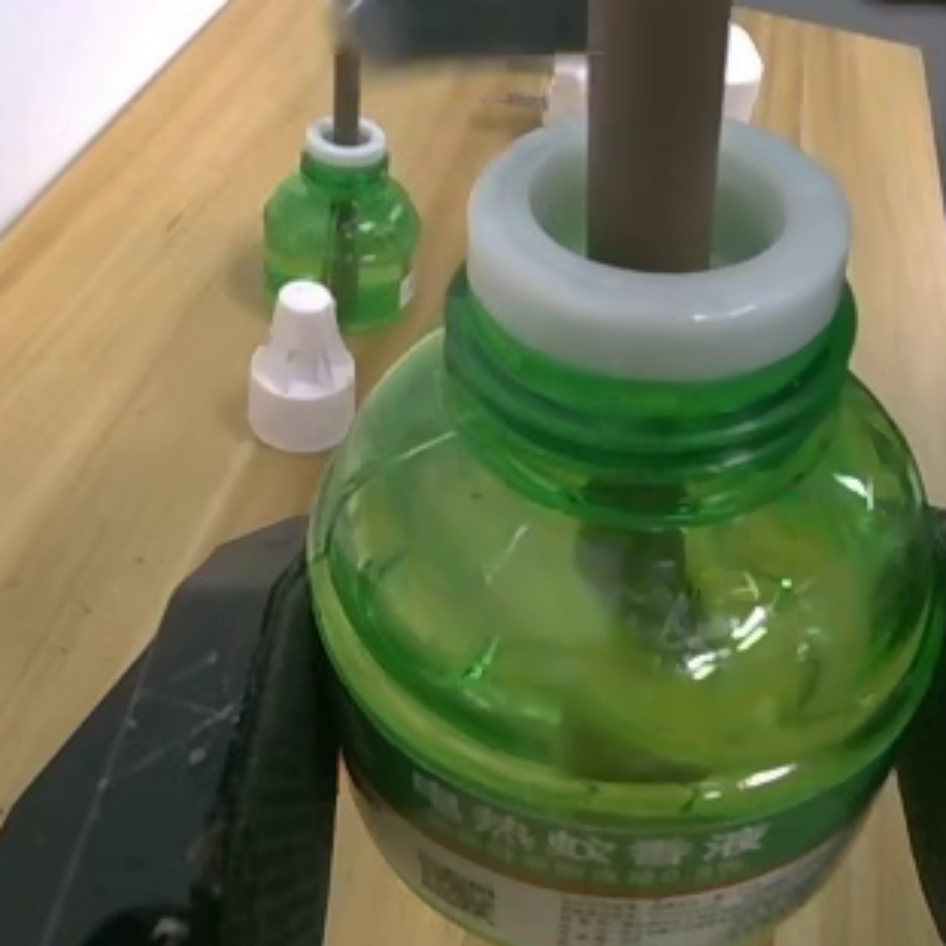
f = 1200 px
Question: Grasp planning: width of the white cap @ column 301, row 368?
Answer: 25 mm

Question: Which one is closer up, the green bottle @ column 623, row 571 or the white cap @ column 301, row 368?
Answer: The green bottle

